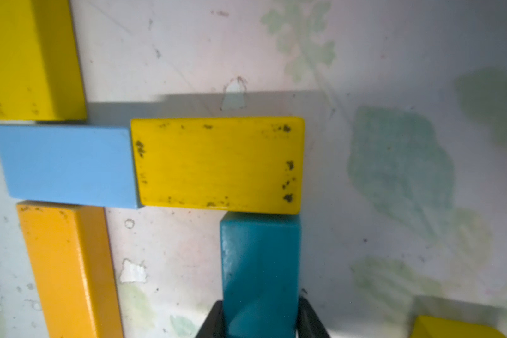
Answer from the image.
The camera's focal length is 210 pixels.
Q: What's the straight-line gap from fingertip to the yellow bar block @ x=20, y=22?
[a] 5.2in
[b] 2.9in
A: a
Q: Report the horizontal and vertical correction that brings the gripper in line with the teal block @ x=260, y=238.
[a] right by 0.1in, then down by 1.6in
[b] right by 0.1in, then up by 1.6in
A: b
